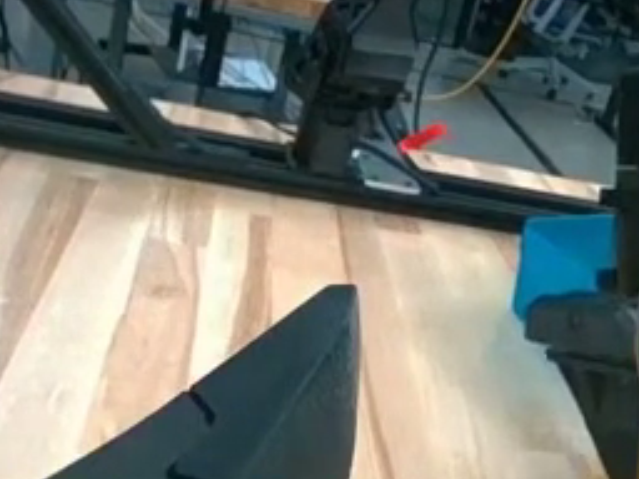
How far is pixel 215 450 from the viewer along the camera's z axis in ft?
0.217

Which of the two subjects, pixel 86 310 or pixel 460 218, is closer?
pixel 86 310

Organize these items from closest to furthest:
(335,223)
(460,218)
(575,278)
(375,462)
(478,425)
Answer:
1. (375,462)
2. (478,425)
3. (575,278)
4. (335,223)
5. (460,218)

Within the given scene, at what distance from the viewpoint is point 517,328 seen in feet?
1.841

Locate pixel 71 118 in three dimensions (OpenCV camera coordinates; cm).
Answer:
(-20.0, -10.1, 69.7)

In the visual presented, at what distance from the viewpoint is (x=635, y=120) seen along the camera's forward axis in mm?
373

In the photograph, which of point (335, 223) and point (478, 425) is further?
point (335, 223)

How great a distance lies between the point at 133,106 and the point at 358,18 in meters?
0.192

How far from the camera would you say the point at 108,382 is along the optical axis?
1.398 feet

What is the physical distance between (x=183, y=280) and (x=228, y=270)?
0.035 meters

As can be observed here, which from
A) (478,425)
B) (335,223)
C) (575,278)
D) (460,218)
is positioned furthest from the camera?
(460,218)

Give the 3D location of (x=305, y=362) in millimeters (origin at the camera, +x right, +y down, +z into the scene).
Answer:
(-1, 12, 82)

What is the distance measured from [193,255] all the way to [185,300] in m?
0.057

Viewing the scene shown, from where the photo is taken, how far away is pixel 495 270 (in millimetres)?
635

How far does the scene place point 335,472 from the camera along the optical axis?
9.1cm

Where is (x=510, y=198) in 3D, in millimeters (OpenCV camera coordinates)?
(181, -39, 749)

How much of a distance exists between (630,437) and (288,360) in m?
0.332

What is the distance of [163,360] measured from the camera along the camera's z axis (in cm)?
45.1

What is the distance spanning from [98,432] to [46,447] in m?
0.023

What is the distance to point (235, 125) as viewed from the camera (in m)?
0.769

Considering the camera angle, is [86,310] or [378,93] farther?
[378,93]

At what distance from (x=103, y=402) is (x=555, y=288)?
29.3 cm

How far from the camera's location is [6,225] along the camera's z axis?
543 millimetres
